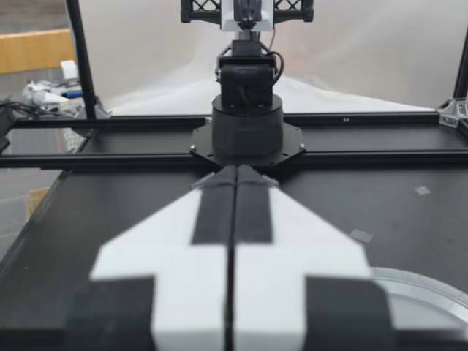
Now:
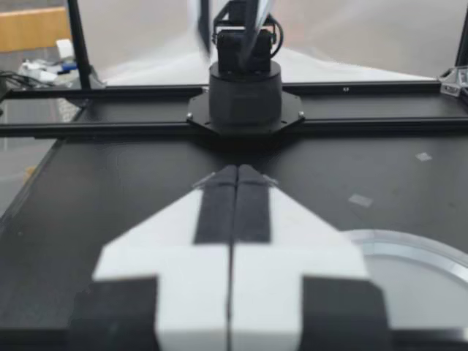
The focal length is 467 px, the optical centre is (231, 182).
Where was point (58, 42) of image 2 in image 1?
[62, 63]
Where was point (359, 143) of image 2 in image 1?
[359, 176]
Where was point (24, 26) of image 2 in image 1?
[29, 47]
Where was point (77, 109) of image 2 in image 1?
[82, 139]
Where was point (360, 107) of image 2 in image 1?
[361, 138]
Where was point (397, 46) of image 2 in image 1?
[396, 77]
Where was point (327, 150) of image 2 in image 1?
[328, 183]
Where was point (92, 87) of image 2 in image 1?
[97, 117]
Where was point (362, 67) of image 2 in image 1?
[362, 97]
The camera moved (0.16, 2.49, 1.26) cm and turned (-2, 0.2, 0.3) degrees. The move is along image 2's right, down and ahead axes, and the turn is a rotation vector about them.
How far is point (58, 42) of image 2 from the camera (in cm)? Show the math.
In image 1: (62, 63)
Lens distortion: small
Without the rotation = (62, 63) rotated by (2, -0.2, -0.3) degrees = (58, 46)
Parallax in y = 46 - 42 = 4 px, too small to triangulate
Depth ~ 338.0 cm
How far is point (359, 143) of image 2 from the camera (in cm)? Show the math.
In image 1: (359, 176)
Lens distortion: small
Without the rotation = (359, 176) rotated by (2, -0.2, -0.3) degrees = (357, 159)
Parallax in y = 159 - 143 = 16 px
Pixels from centre = 159 - 182 = -23 px
Depth = (focal length * move down - pixels from centre * move ahead) / parallax = (467 * 2.49 - (-23) * 1.26) / 16 = (1162.83 - (-28.98)) / 16 = 1191.81 / 16 = 74.5 cm
